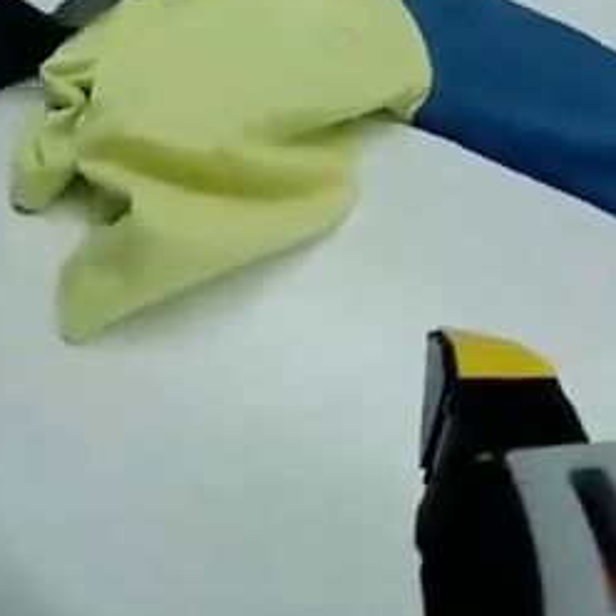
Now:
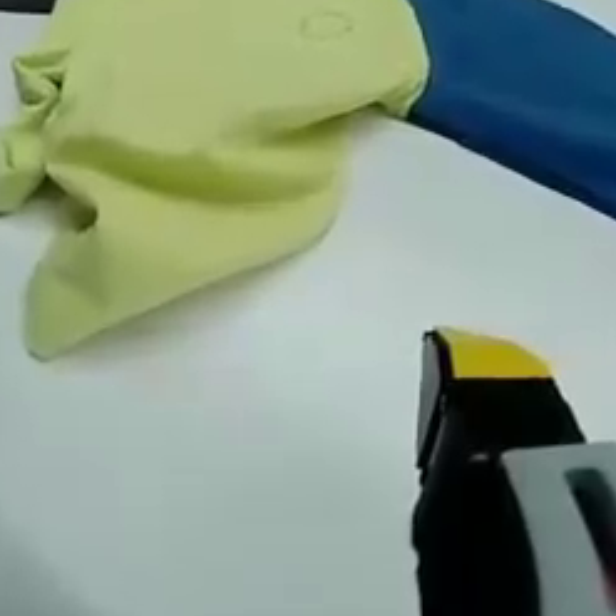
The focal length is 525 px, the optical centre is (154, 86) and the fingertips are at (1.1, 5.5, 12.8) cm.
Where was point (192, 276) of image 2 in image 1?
[216, 262]
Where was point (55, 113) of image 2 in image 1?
[84, 116]
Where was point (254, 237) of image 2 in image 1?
[273, 227]
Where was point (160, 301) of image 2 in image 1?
[185, 285]
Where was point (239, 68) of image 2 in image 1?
[256, 77]
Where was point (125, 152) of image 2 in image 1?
[151, 151]
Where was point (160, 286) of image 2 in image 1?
[186, 271]
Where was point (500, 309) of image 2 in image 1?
[502, 293]
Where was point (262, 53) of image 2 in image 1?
[276, 64]
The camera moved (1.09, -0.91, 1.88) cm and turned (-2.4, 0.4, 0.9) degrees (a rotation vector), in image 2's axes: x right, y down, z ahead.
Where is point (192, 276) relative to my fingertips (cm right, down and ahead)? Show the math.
In image 1: (216, 262)
Lens distortion: small
Corrected for the turn = (216, 262) rotated by (2.4, -0.4, -0.9) degrees = (214, 237)
Shift in y = 237 - 276 = -39 px
Pixels from centre = 237 - 86 = 151 px
Depth = (focal length * move down - pixels from centre * move ahead) / shift = (525 * (-0.91) - 151 * 1.88) / (-39) = (-477.75 - 283.88) / (-39) = -761.63 / (-39) = 19.5 cm
Right of the camera ~ 1.5 cm
Down from the camera ~ 7.4 cm
From the fingertips = (right, down, depth) - fingertips = (1.5, 7.4, 19.5) - (1.1, 5.5, 12.8) = (0.4, 1.9, 6.7) cm
Between the fingers? no
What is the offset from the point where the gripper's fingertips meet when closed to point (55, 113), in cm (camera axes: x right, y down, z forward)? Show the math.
In image 1: (84, 116)
Lens distortion: small
Corrected for the turn = (84, 116) rotated by (2.4, -0.4, -0.9) degrees = (81, 95)
Shift in x = 81 - 55 = 26 px
Pixels from centre = 81 - 154 = -73 px
Depth = (focal length * move right - pixels from centre * move ahead) / shift = (525 * 1.09 - (-73) * 1.88) / 26 = (572.25 - (-137.24)) / 26 = 709.49 / 26 = 27.3 cm
Right of the camera = (x - centre x) * depth / focal length = (55 - 154) * 27.3 / 525 = -5.1 cm
Down from the camera = (y - centre y) * depth / focal length = (113 - 86) * 27.3 / 525 = 1.4 cm
From the fingertips = (right, down, depth) - fingertips = (-5.1, 1.4, 27.3) - (1.1, 5.5, 12.8) = (-6.2, -4.1, 14.5) cm
Between the fingers? no
